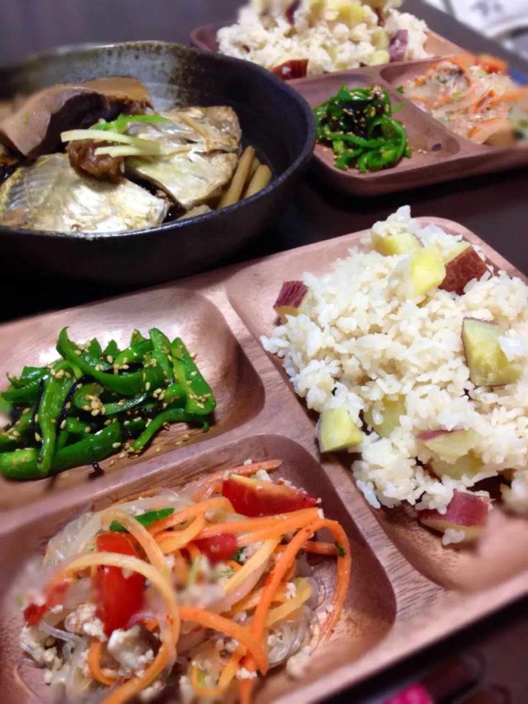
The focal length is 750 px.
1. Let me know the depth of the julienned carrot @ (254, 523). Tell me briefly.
26.0 cm, roughly.
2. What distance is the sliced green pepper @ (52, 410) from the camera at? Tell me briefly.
29.3 cm.
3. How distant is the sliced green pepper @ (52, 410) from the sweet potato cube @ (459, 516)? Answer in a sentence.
It's about 16.0 cm.
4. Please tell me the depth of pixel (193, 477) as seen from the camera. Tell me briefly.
Estimated at 29.6 cm.
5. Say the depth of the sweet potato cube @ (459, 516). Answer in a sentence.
It's roughly 27.8 cm from the lens.
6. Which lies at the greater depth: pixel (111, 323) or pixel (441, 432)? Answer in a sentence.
It would be pixel (111, 323).
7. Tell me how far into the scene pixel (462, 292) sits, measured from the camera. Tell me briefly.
Close to 33.1 cm.
